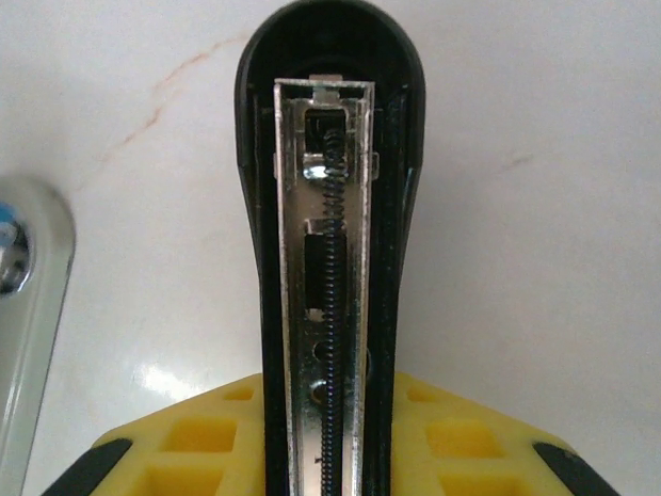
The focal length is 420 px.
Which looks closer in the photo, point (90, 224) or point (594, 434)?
point (594, 434)

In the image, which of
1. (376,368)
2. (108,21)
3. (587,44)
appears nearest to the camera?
(376,368)

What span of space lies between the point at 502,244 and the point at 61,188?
12.3cm

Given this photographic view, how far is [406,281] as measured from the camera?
10.4 centimetres

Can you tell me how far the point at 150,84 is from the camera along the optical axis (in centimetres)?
11.2

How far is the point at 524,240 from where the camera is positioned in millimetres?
98

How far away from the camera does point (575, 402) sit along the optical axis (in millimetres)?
99

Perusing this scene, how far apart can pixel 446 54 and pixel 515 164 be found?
30 millimetres

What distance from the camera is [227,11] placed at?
0.107 m

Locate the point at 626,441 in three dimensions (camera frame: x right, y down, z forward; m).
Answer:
(0.068, 0.045, 0.097)

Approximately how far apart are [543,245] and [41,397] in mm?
152

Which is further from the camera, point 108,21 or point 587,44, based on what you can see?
point 108,21

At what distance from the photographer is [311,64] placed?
0.061 metres

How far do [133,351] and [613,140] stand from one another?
0.441ft

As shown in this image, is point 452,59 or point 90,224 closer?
point 452,59

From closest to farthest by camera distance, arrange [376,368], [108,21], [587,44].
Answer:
[376,368], [587,44], [108,21]

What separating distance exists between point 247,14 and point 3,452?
0.500 ft

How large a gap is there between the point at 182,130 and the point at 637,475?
140 mm

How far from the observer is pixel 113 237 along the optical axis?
119mm

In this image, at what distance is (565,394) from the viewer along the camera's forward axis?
9.9 centimetres

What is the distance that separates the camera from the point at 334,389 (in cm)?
6.2

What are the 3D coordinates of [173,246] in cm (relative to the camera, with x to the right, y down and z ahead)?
(-4.4, 0.0, 11.5)

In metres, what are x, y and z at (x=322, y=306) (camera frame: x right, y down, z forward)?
(-0.001, 0.009, 0.062)
